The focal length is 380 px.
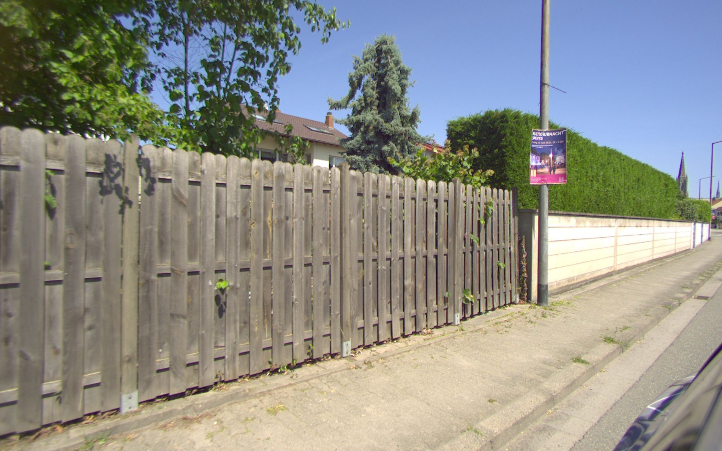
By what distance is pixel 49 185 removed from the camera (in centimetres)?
236

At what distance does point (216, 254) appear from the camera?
308cm

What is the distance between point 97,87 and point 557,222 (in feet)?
23.7

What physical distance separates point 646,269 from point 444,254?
368 inches

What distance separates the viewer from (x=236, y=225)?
316cm

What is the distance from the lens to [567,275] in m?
7.61

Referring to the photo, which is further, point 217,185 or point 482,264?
point 482,264

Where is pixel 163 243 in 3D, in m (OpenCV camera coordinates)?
(-1.48, 0.13, 2.81)

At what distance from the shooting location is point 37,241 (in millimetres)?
2316

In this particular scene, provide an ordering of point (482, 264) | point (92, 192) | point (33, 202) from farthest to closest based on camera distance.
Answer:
point (482, 264)
point (92, 192)
point (33, 202)

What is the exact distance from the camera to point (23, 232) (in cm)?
228

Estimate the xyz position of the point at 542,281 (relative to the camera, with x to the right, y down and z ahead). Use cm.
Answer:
(295, 88, 618)

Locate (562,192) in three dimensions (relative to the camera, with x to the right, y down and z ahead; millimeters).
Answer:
(5091, -801, 9581)

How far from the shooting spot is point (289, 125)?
4117mm

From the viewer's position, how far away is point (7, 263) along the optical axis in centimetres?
224

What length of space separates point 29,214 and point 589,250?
949 cm

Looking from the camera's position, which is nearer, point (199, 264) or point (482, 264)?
point (199, 264)

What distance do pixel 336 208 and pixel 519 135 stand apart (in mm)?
5752

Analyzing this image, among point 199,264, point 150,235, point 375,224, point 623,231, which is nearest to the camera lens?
point 150,235

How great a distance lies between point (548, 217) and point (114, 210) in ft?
21.8

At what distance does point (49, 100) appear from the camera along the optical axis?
2.78m

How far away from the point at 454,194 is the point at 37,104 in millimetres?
4418
